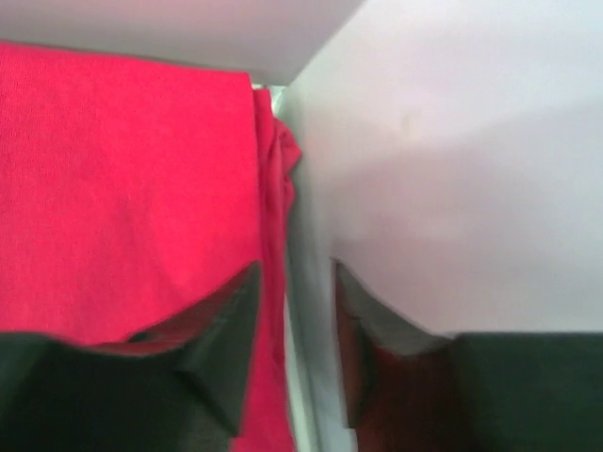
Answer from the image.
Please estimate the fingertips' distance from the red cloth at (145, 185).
10 centimetres
